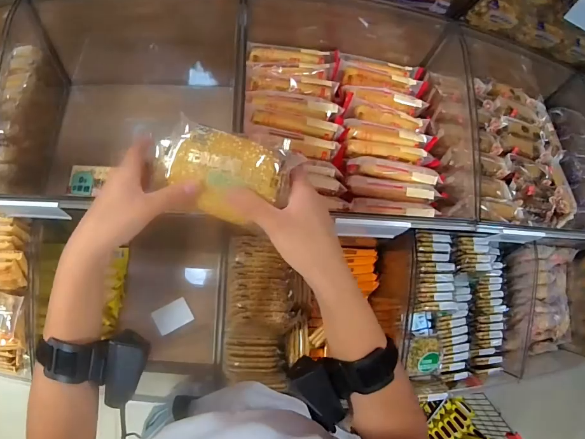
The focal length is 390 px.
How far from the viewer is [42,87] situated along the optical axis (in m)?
0.495

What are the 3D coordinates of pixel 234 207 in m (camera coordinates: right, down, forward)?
(-0.048, -0.010, 0.324)

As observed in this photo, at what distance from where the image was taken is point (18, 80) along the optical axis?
44.3 cm

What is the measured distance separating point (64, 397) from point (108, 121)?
1.464 ft

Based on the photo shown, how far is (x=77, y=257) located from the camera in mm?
274

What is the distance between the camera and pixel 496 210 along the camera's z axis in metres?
0.509

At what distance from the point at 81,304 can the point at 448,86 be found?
1.953ft

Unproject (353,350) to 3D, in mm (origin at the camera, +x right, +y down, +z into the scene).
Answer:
(56, 113, 327)

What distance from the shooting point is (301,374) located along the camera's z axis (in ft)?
1.074

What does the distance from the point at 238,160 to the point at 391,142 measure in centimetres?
28.4

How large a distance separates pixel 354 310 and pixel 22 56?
571 millimetres

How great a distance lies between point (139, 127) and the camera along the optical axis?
0.558 m

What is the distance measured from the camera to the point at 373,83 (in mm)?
554

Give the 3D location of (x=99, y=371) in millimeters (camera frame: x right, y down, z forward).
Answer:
(-162, 132, 288)

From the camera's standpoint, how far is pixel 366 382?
1.041 ft

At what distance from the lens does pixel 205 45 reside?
2.188ft
